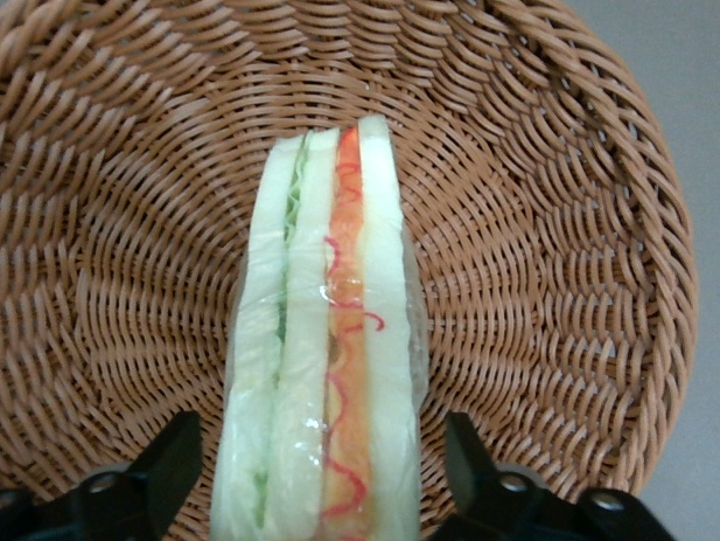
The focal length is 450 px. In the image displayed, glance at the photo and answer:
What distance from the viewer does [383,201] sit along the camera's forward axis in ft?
0.46

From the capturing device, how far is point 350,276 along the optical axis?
125 mm

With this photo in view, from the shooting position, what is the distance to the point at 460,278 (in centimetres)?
20.3

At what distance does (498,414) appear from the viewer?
0.21 metres

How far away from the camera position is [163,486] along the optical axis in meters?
0.12

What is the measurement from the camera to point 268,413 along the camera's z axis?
10.9 cm

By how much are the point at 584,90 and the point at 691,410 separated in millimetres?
185

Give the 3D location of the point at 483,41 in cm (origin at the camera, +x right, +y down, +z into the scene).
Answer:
(4.4, -8.1, 16.1)

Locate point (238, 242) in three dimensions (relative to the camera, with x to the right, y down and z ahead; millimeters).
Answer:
(-54, -12, 202)

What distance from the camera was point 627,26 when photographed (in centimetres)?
20.3

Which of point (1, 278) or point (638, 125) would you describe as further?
point (1, 278)

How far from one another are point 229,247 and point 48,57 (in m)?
0.09

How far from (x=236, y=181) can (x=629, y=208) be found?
0.16m

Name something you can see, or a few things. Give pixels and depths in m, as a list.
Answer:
- weave (544, 226): 0.199 m

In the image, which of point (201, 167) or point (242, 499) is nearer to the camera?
point (242, 499)

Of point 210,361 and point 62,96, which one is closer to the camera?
point 62,96

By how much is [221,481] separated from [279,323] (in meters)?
0.04

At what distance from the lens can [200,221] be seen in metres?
0.20
